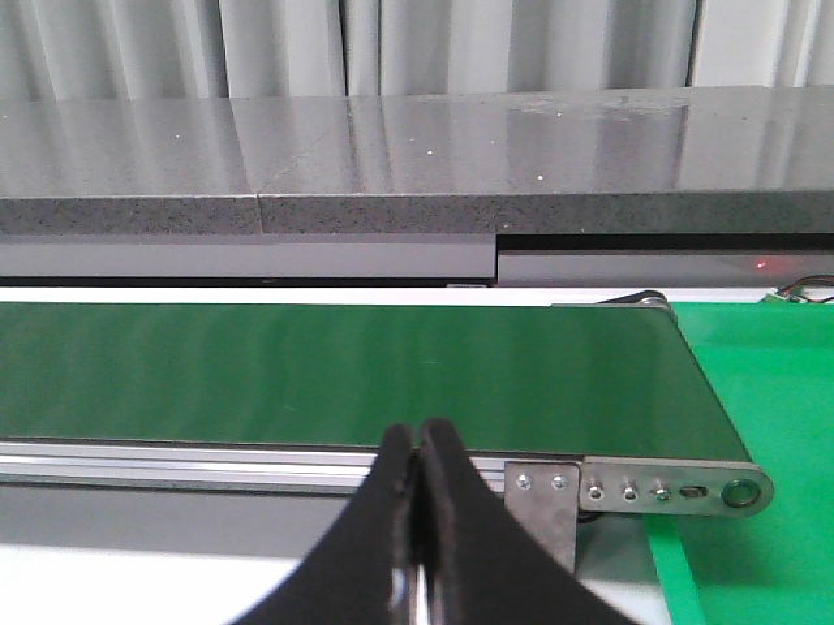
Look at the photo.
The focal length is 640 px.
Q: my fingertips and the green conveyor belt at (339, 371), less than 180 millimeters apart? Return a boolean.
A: False
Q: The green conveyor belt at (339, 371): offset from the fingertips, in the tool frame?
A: Left 45 millimeters, down 98 millimeters, forward 232 millimeters
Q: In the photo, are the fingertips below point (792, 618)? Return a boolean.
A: False
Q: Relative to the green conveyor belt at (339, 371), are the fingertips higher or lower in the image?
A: Lower
